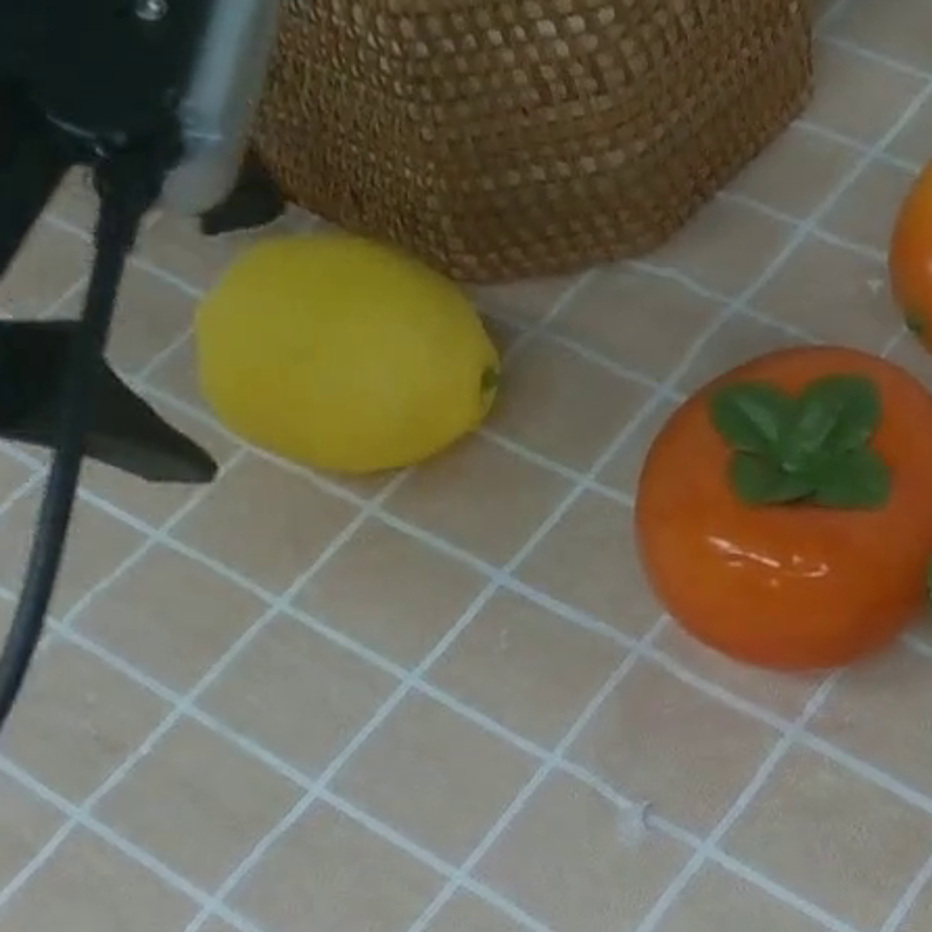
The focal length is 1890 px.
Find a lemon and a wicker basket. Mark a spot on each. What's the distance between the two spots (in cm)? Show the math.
Lemon: pixel (347, 358), depth ≈ 51.3 cm
Wicker basket: pixel (542, 44), depth ≈ 50.8 cm
Difference in the image plane ≈ 9.9 cm
Depth difference = 51.3 - 50.8 = 0.5 cm
Total distance = √(difference in the image plane² + depth difference²) = √(9.9² + 0.5²) = 9.9 cm
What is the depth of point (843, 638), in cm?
46.5
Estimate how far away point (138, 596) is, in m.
0.534
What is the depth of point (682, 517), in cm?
46.5
